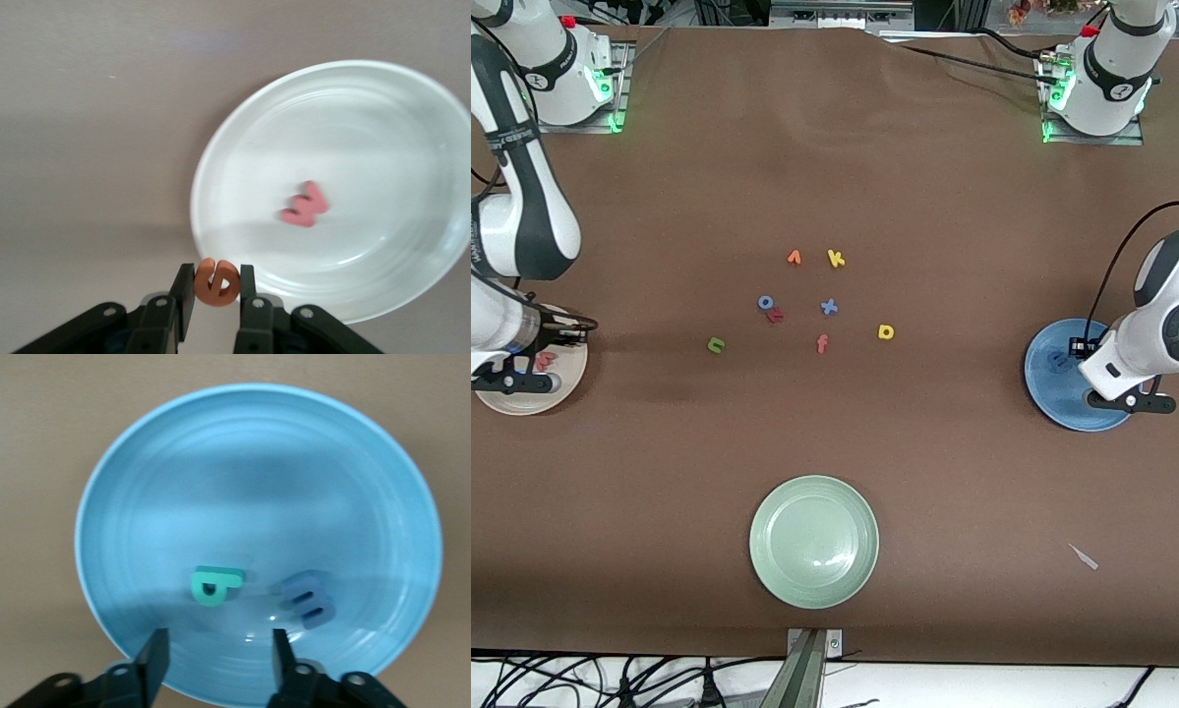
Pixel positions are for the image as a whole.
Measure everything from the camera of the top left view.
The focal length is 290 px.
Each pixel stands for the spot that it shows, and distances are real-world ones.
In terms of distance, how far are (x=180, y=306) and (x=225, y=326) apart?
161mm

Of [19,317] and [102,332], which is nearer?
[102,332]

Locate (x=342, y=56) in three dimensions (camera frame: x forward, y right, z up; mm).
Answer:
(185, 69, 79)

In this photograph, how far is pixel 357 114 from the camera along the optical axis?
0.625 feet

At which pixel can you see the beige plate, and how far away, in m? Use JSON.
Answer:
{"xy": [244, 147], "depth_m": 0.197}

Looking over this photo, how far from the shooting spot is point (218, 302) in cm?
15.1

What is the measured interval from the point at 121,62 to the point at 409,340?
13.33 inches

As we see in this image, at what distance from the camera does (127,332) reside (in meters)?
0.11

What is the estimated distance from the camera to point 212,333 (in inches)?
10.48

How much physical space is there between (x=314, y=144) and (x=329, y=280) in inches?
4.62

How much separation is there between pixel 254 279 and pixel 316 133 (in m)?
0.11

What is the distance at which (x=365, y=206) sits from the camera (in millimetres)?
215

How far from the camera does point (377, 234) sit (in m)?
0.22

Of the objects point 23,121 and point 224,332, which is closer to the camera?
point 23,121

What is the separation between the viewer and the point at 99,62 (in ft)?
0.62

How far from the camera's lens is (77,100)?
0.20 metres

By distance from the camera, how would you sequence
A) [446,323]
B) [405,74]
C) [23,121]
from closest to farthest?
[405,74] < [23,121] < [446,323]

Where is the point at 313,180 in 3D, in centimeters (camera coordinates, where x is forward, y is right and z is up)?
(20.9, 5.5, -0.2)
